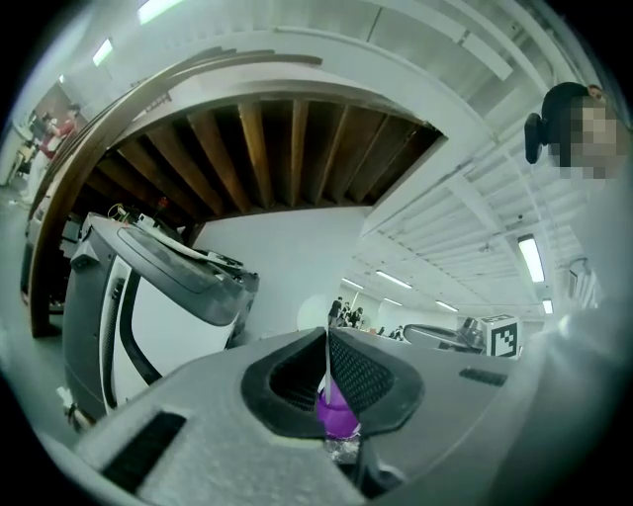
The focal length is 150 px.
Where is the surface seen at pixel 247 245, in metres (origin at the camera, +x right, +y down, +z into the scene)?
(-0.800, -0.081, 1.532)

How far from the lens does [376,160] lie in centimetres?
116.1

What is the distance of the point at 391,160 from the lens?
1.092 meters

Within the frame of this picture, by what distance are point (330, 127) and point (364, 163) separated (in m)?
0.587

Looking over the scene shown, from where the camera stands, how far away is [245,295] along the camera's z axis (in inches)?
40.50

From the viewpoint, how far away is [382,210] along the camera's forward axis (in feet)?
5.597

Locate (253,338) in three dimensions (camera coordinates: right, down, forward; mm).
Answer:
(-704, 893, 1359)

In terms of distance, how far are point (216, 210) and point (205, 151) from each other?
0.844m

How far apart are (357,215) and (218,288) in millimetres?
1751

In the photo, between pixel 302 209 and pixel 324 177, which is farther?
pixel 302 209

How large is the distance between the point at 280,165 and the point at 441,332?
4.280ft

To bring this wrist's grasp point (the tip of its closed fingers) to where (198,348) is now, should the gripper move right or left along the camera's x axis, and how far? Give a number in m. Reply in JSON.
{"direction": "left", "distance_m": 0.365}

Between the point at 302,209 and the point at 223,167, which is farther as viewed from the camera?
the point at 302,209

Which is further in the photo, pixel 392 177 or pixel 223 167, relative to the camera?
pixel 392 177

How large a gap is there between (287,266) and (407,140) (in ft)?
5.171

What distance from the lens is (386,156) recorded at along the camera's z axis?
108.1cm

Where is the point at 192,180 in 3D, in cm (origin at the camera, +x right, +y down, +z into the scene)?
(-101.6, -57.5, 89.5)

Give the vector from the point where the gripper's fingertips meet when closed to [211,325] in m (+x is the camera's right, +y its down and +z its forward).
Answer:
(-0.320, 0.153, 0.234)

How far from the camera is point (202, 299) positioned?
1.119 ft

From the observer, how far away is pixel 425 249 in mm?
2375

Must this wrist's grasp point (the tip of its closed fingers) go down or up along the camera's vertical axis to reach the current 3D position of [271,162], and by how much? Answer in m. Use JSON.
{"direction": "up", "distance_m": 0.780}

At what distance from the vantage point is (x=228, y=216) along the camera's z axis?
4.972 ft

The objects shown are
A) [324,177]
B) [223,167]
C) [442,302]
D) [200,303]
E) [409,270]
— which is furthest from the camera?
[442,302]

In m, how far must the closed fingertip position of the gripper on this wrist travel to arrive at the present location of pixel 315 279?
1.542

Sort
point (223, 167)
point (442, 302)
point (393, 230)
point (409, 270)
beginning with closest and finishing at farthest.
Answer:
point (223, 167), point (393, 230), point (409, 270), point (442, 302)

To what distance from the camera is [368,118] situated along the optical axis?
0.735 m

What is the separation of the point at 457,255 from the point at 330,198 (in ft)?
7.714
